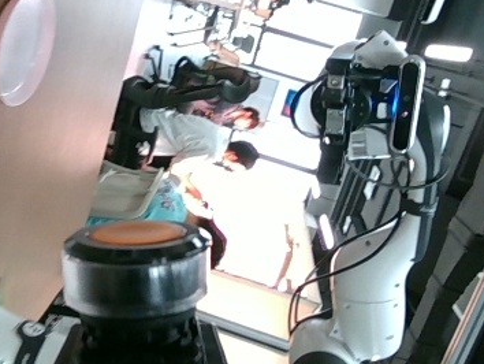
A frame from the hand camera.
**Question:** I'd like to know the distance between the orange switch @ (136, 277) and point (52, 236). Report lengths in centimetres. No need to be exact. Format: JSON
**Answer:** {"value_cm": 124}

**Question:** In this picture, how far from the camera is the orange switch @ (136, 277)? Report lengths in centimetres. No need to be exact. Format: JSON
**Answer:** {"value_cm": 12}

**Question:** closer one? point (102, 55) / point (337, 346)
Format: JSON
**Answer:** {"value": "point (337, 346)"}

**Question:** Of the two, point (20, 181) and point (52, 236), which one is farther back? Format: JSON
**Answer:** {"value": "point (52, 236)"}

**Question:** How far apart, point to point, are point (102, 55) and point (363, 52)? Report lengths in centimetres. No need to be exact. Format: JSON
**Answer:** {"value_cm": 71}

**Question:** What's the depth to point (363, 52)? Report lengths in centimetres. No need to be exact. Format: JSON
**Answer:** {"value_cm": 66}

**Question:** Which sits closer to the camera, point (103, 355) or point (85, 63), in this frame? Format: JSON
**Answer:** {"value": "point (103, 355)"}

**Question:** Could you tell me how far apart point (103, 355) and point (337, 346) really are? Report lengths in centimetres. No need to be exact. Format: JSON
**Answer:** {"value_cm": 79}

